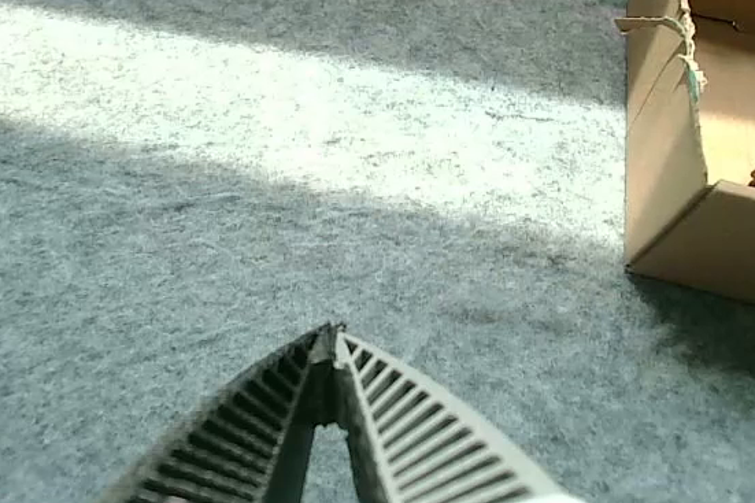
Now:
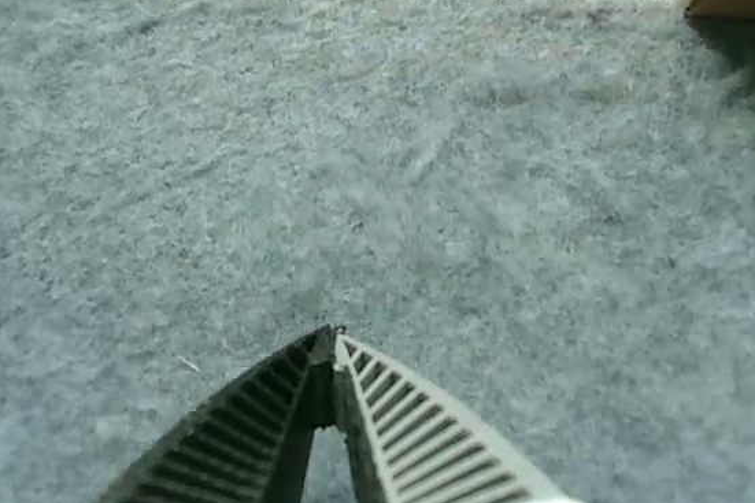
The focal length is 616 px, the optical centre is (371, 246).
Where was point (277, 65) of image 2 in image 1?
[287, 258]
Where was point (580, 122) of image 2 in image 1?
[536, 348]
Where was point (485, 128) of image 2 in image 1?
[457, 340]
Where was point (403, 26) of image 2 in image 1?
[398, 242]
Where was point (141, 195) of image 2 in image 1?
[148, 355]
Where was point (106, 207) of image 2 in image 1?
[113, 362]
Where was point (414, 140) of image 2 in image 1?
[396, 342]
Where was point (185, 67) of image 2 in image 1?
[208, 247]
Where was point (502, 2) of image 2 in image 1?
[480, 235]
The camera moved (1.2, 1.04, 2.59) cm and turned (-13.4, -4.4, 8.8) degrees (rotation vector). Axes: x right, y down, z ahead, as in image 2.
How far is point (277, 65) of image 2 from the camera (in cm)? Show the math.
In image 1: (287, 258)
Lens distortion: small
Corrected for the turn = (287, 258) rotated by (13.4, 4.4, -8.8) degrees = (325, 122)
Parallax in y = 122 - 65 = 57 px
Pixels from centre = 122 - 246 = -124 px
Depth = (focal length · move down - pixels from centre · move ahead) / parallax = (616 · 1.04 - (-124) · 2.59) / 57 = (640.64 - (-321.16)) / 57 = 961.8 / 57 = 16.9 cm
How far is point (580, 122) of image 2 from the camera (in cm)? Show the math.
In image 1: (536, 348)
Lens distortion: small
Corrected for the turn = (536, 348) rotated by (13.4, 4.4, -8.8) degrees = (590, 174)
Parallax in y = 174 - 122 = 52 px
Pixels from centre = 174 - 246 = -72 px
Depth = (focal length · move down - pixels from centre · move ahead) / parallax = (616 · 1.04 - (-72) · 2.59) / 52 = (640.64 - (-186.48)) / 52 = 827.12 / 52 = 15.9 cm
